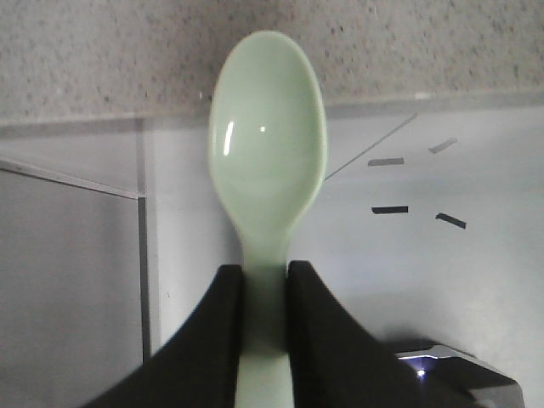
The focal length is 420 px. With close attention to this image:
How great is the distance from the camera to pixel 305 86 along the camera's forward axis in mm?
140

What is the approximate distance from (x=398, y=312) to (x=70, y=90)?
97.9 cm

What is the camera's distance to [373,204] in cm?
106.4

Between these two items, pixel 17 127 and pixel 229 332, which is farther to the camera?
pixel 17 127

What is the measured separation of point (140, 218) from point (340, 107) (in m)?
0.825

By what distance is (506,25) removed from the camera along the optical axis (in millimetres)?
269

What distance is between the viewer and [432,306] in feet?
3.432

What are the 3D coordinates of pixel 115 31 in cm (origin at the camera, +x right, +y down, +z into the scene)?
(-9.1, -9.6, 26.3)

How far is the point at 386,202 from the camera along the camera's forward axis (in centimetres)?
106.8

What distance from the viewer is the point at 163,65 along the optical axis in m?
0.261

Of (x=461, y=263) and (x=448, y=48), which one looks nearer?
(x=448, y=48)

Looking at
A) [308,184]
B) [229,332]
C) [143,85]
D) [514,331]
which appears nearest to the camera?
[229,332]

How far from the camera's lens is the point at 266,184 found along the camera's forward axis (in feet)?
0.439

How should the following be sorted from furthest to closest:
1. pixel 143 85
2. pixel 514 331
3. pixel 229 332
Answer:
pixel 514 331 > pixel 143 85 > pixel 229 332

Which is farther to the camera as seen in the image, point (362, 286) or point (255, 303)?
point (362, 286)

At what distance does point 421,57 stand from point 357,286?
2.832 feet

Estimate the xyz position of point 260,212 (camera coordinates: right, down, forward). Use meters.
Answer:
(-0.001, 0.008, 0.125)

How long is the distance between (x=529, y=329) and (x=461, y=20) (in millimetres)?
1043

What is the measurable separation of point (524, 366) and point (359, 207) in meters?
0.555

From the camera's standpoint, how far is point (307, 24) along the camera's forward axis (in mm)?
266

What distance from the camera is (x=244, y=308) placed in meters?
0.108

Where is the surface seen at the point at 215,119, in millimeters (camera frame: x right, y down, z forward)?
(-16, -22, 140)

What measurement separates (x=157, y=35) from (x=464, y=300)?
1.036 meters
